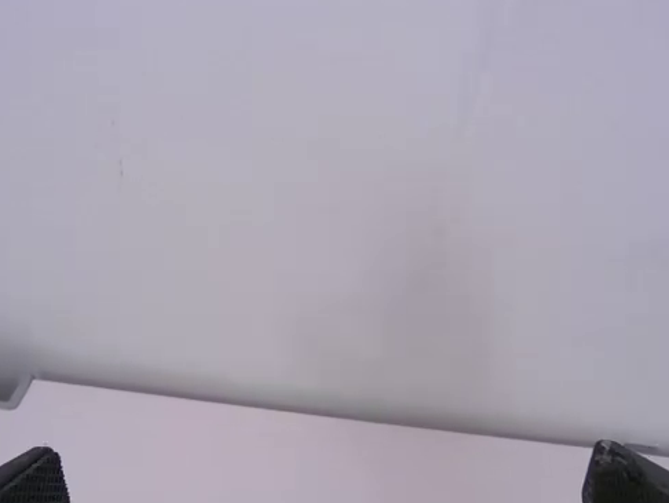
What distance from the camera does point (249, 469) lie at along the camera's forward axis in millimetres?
405

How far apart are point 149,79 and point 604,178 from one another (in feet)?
0.909

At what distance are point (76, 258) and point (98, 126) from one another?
110 mm

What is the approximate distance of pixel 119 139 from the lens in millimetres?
331

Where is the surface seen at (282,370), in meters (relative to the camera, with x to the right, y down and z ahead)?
(-0.043, 0.099, 0.446)

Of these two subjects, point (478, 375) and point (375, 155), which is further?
point (478, 375)

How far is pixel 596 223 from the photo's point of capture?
354 millimetres

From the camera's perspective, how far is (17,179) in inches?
13.74

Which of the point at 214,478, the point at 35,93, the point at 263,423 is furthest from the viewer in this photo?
the point at 263,423

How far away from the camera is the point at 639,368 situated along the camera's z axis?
431 mm

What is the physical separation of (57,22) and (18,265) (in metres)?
0.187

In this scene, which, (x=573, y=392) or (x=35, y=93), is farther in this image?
(x=573, y=392)

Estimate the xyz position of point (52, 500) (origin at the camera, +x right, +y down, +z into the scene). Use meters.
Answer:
(-0.048, 0.043, 0.088)

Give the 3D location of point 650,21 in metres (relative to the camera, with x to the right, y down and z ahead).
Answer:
(0.161, -0.117, 0.283)

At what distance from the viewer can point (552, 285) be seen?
384 mm

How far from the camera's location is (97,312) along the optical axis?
16.39 inches

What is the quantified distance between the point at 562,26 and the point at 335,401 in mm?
328

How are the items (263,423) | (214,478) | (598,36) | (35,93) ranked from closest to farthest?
(598,36) < (35,93) < (214,478) < (263,423)

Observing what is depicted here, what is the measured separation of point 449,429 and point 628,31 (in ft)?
1.119

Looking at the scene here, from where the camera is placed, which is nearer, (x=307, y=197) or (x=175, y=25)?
(x=175, y=25)

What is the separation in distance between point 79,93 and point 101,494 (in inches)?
10.67

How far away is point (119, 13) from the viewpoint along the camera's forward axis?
0.288m

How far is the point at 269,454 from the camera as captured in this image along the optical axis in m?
0.417
